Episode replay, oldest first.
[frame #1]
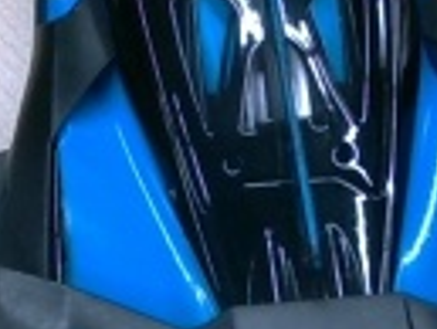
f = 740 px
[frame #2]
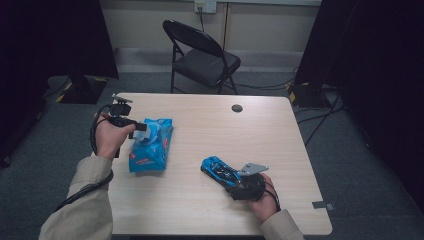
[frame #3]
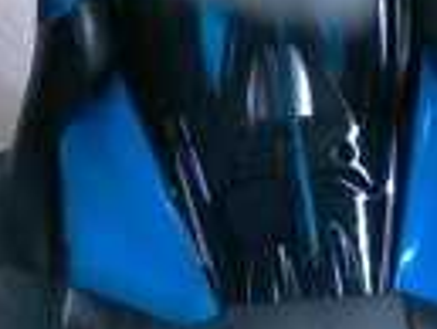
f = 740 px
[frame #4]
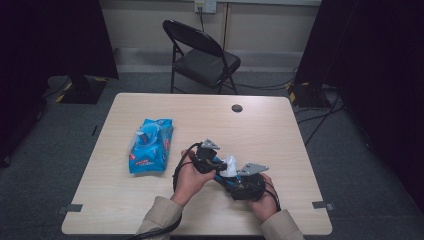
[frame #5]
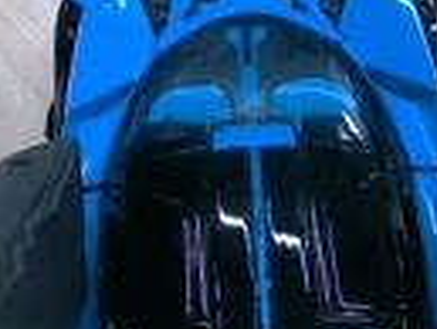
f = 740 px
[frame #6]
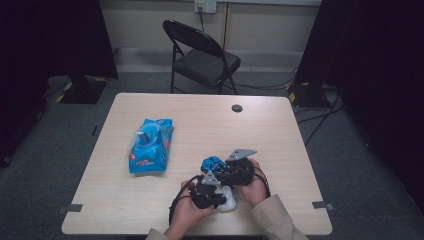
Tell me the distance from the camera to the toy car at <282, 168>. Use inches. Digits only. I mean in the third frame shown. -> 2.9
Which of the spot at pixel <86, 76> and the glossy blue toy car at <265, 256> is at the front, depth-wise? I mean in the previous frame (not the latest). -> glossy blue toy car at <265, 256>
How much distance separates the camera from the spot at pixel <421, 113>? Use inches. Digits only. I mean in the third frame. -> 3.1
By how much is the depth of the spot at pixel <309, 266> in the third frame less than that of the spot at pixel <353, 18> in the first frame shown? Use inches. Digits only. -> 0.8
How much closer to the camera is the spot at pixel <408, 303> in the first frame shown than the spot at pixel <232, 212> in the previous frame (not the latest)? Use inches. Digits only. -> 0.9
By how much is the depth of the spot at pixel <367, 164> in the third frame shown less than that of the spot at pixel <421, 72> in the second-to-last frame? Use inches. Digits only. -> 1.7
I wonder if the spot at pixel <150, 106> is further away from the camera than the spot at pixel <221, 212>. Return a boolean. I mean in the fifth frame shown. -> True
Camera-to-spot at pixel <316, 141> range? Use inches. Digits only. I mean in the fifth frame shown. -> 4.1
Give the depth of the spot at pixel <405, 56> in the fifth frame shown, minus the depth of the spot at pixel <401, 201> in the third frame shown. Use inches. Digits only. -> 1.8
